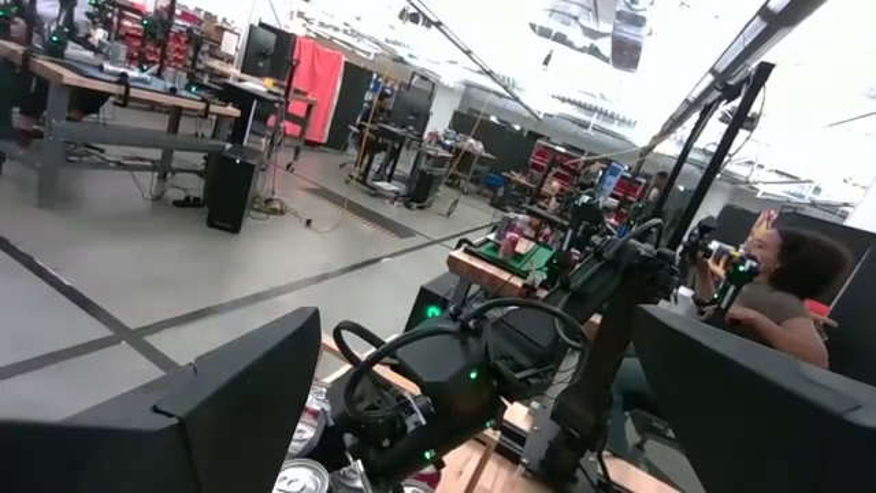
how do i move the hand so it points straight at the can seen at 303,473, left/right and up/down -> 13.6 centimetres to the left and 27.1 centimetres down.
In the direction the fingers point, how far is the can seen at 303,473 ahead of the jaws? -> 21.0 centimetres.
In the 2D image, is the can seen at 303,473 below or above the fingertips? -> Below.
